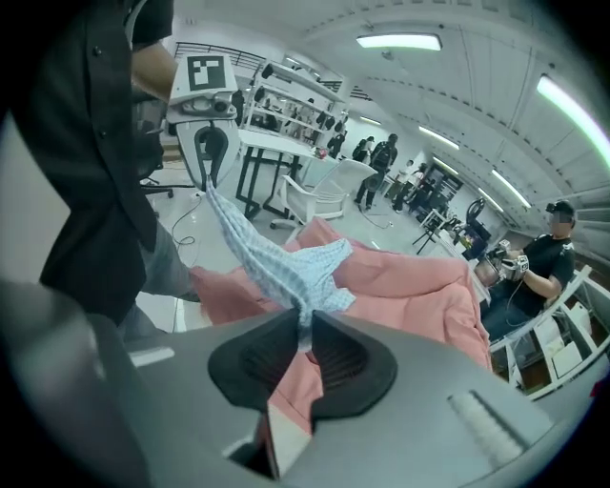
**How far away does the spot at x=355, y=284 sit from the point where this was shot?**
57.4 centimeters

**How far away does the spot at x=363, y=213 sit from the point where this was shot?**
264.4 centimeters

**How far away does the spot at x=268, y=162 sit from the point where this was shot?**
269.2 centimeters

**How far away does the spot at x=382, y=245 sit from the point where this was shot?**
205.6 centimeters

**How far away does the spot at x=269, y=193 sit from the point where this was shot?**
187.6 centimeters

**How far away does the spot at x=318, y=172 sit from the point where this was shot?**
198.3 centimeters

